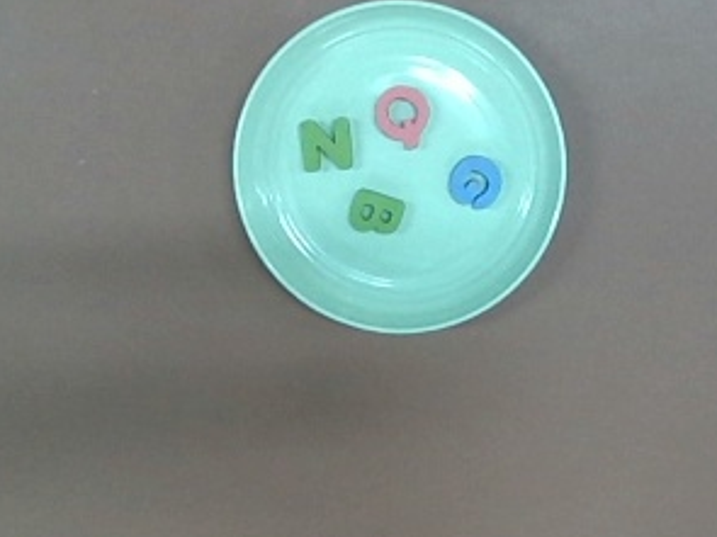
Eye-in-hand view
What is the distance between the camera and the mint green plate seen at (292, 251)? 58.5 centimetres.
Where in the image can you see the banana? Not in view.
I'd like the distance from the camera to the spot at pixel (200, 91). 58.9 centimetres.
